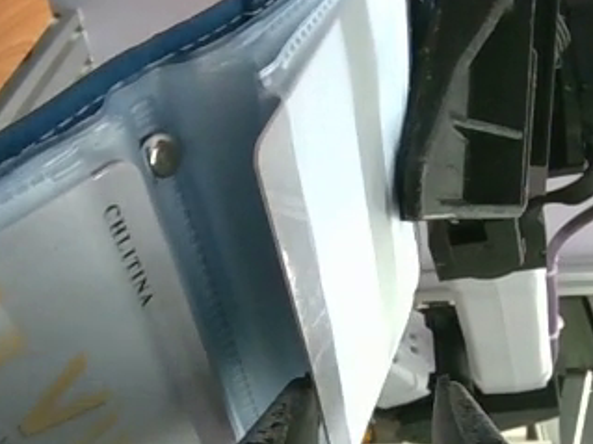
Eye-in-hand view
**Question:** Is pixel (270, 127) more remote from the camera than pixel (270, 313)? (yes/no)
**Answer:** no

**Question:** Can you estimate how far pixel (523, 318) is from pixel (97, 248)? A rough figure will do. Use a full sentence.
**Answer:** The direct distance between pixel (97, 248) and pixel (523, 318) works out to 389 millimeters.

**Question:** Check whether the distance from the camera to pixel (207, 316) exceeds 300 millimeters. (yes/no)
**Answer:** no

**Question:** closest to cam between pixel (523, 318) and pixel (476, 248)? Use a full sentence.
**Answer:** Looking at pixel (523, 318) and pixel (476, 248), the camera sits closer to pixel (476, 248).

